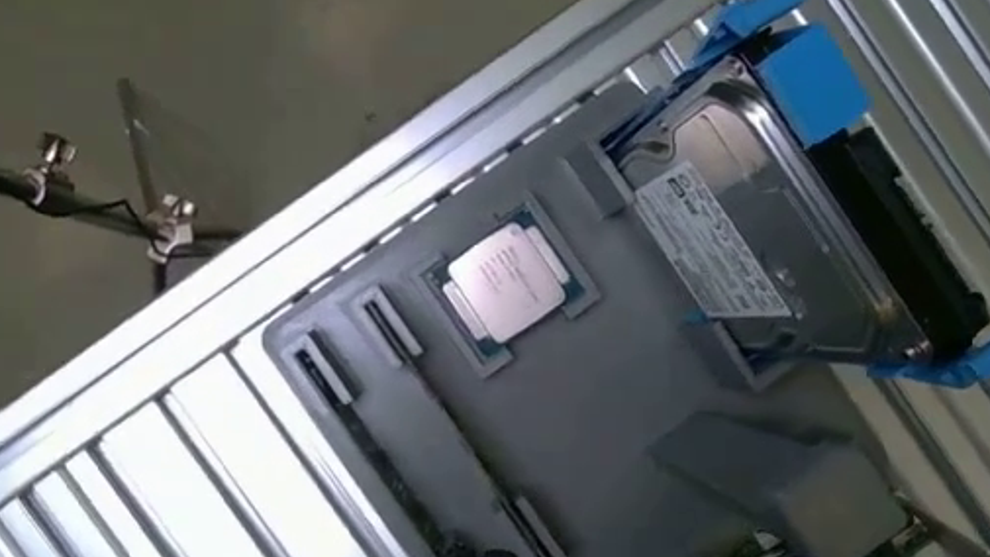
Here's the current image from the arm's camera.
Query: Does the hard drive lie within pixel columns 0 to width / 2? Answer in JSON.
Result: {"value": "no"}
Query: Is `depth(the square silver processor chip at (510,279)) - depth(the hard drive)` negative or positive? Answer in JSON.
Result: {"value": "positive"}
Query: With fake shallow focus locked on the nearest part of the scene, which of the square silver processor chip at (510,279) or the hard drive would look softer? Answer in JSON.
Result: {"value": "the square silver processor chip"}
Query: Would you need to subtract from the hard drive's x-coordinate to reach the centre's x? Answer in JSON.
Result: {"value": "yes"}
